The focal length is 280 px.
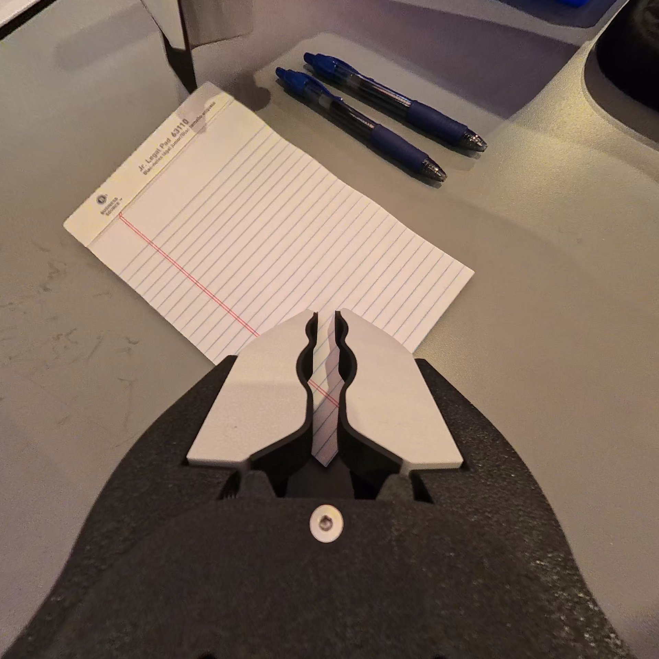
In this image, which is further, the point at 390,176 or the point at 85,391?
the point at 390,176

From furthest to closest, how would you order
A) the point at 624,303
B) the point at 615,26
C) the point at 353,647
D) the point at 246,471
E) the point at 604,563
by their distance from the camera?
the point at 615,26 → the point at 624,303 → the point at 604,563 → the point at 246,471 → the point at 353,647

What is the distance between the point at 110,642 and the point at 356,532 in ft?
0.119

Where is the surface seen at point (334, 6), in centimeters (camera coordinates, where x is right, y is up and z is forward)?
(0.4, 25.2, 21.5)

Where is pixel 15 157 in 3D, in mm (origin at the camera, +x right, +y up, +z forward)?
(-217, 119, 191)

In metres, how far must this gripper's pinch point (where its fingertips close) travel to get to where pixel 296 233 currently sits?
0.056

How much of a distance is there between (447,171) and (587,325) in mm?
117

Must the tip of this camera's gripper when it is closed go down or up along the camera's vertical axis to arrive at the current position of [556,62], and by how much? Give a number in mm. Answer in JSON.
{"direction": "up", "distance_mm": 175}

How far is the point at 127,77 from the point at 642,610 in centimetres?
42.1

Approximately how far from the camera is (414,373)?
0.090m

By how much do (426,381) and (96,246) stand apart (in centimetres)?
20.1

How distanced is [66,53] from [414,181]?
0.952 feet

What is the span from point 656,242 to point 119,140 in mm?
337

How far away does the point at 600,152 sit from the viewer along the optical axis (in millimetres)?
169

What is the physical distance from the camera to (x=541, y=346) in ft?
0.463

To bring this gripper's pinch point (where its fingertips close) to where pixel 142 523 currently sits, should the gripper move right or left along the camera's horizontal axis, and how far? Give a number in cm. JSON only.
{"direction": "left", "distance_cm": 3.4}

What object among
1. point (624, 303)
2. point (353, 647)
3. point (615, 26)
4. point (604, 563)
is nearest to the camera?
point (353, 647)

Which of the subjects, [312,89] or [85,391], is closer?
[85,391]

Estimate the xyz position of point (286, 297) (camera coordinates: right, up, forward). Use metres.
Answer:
(-0.024, 0.018, 0.153)

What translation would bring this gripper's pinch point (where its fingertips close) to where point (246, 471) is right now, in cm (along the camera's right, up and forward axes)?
(-1.8, -4.0, -8.2)

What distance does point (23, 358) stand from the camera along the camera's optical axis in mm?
153

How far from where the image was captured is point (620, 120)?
6.87 inches

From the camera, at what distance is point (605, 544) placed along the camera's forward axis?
118mm

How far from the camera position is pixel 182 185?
17.6cm

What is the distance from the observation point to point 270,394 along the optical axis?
0.080 meters

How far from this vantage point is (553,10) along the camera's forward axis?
0.202 metres

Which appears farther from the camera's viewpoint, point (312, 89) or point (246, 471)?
point (312, 89)
